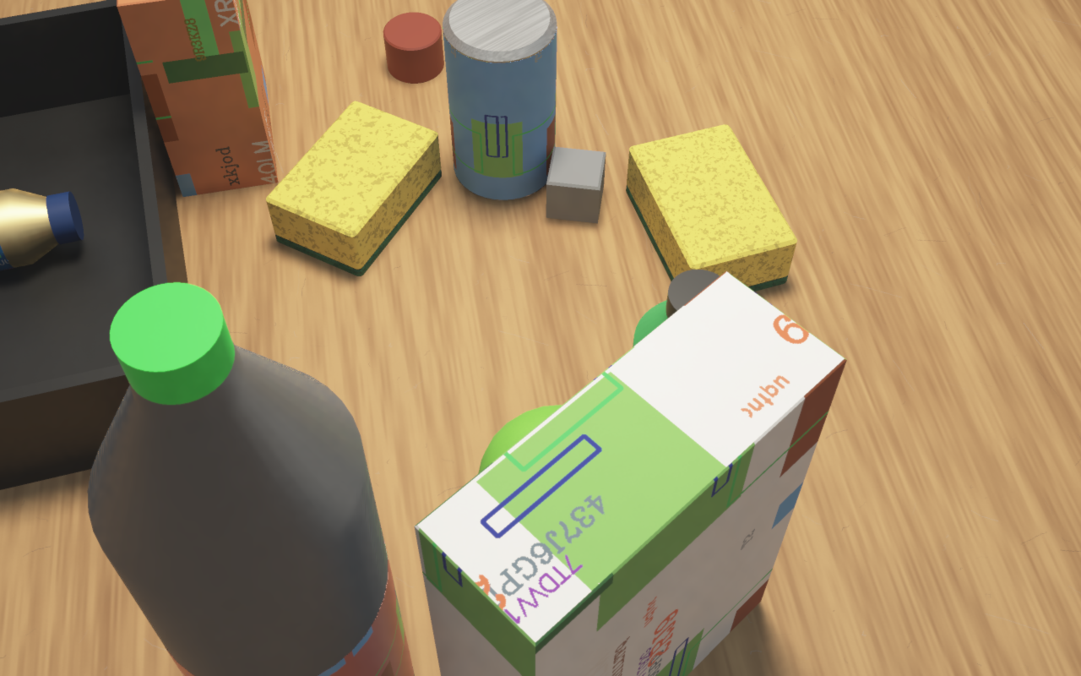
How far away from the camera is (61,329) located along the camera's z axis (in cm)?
70.9

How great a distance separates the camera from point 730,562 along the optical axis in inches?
19.90

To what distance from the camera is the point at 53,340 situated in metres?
0.704

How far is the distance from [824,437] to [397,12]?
1.471 feet

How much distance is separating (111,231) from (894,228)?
491 mm

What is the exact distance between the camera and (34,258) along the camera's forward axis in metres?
0.722

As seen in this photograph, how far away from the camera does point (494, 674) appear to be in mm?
437

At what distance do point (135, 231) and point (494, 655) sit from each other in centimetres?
44.6

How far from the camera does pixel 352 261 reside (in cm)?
72.5

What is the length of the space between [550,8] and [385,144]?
5.23 inches

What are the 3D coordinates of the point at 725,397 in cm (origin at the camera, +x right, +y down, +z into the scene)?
(6.6, 2.1, 43.0)

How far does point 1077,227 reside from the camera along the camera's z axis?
0.761 m

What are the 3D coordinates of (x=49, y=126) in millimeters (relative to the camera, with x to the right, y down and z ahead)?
(-329, -142, 809)

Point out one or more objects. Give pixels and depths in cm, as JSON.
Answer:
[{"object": "sponge", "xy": [709, 208], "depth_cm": 71.7}, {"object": "can", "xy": [502, 95], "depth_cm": 69.7}]

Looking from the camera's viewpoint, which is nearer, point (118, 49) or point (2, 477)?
point (2, 477)

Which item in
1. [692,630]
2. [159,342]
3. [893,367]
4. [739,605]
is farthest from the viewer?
[893,367]

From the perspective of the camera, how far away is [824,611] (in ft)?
1.997

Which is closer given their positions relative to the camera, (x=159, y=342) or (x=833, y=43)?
(x=159, y=342)
